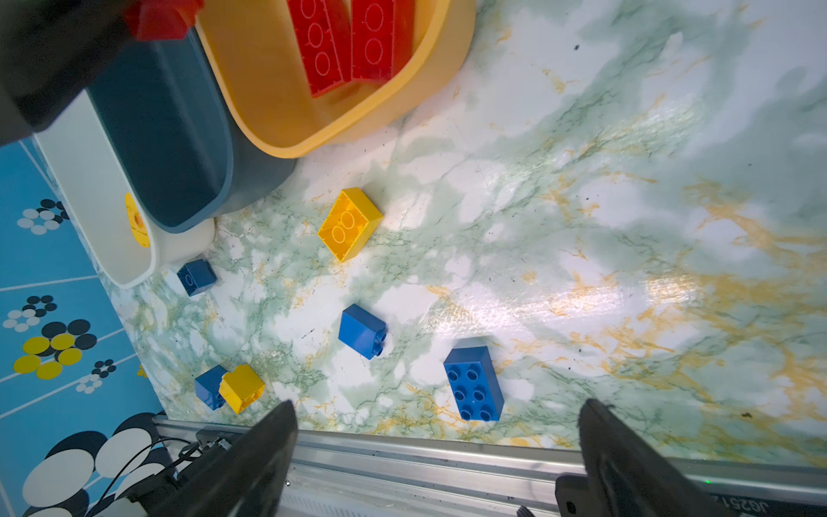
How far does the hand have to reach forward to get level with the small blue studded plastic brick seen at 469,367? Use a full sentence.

Moving straight along its axis, the tool tip reaches the level of the small blue studded plastic brick seen at 469,367 after 9.3 cm.

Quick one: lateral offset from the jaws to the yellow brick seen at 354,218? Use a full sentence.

The sideways correction needed to align the end effector with the yellow brick seen at 354,218 is 5.9 cm left.

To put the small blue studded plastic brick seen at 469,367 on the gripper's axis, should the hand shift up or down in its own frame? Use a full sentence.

In gripper coordinates, pointing straight at the small blue studded plastic brick seen at 469,367 requires the gripper to move down.

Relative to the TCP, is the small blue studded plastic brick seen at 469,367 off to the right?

yep

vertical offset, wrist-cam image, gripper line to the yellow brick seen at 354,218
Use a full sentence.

The gripper-frame vertical offset from the gripper line to the yellow brick seen at 354,218 comes out to 1.0 cm up.

